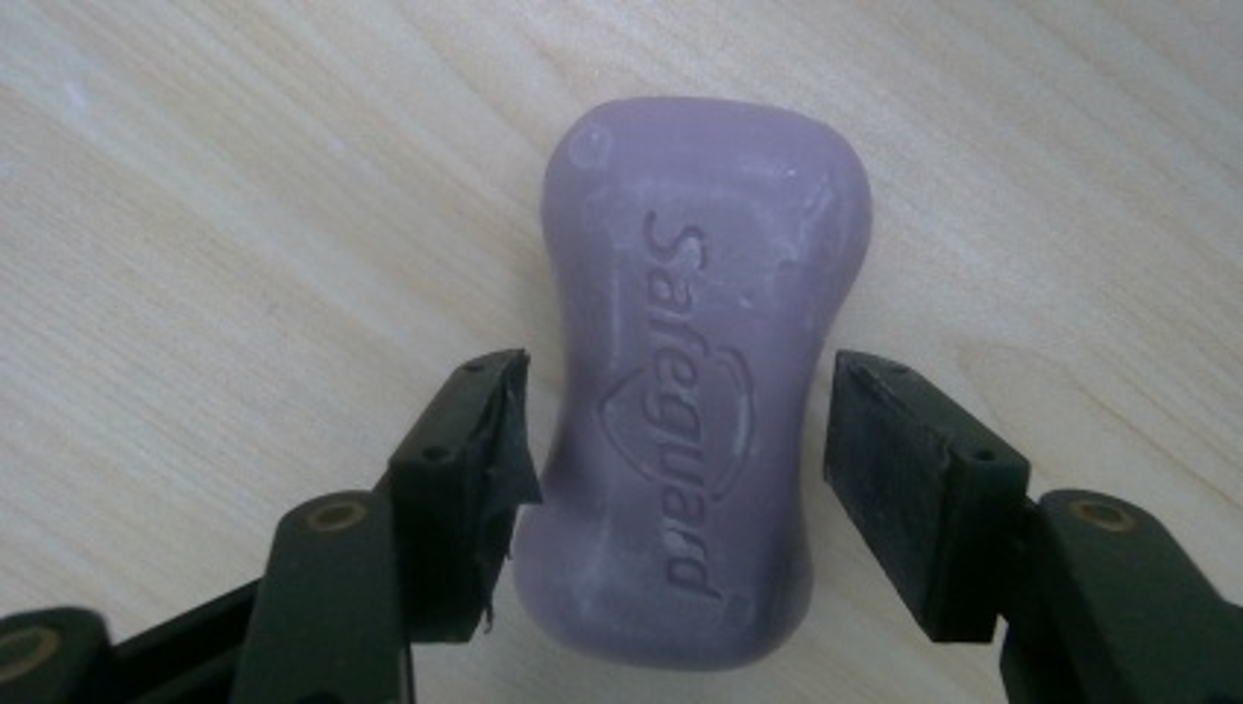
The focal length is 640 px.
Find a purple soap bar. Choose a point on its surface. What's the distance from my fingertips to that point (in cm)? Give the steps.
Where the fingertips would meet: at (670, 388), depth ≈ 11.2 cm
Purple soap bar: at (710, 203), depth ≈ 9.2 cm
Ahead = object depth − fingertip depth = 9.2 − 11.2 = -2.0 cm
Right of the fingertips ≈ 0.4 cm
Down from the fingertips ≈ -2.8 cm
Total distance = √(ahead² + right² + down²) = √((-2.0)² + 0.4² + (-2.8)²) = 3.5 cm
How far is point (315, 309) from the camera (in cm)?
12.7
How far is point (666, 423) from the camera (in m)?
0.096
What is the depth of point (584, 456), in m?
0.093
